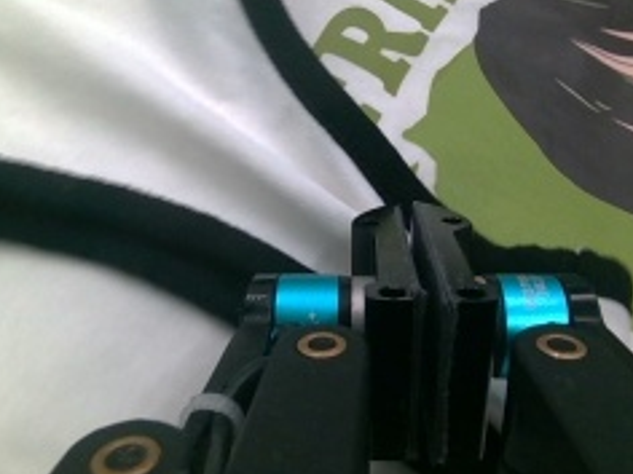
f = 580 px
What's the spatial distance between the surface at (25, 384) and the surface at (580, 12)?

16.7 centimetres

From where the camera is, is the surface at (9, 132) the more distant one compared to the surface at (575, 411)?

Yes

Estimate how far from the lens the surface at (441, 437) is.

8.1 centimetres

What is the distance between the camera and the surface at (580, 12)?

16.3 centimetres

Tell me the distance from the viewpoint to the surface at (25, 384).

10.6 centimetres

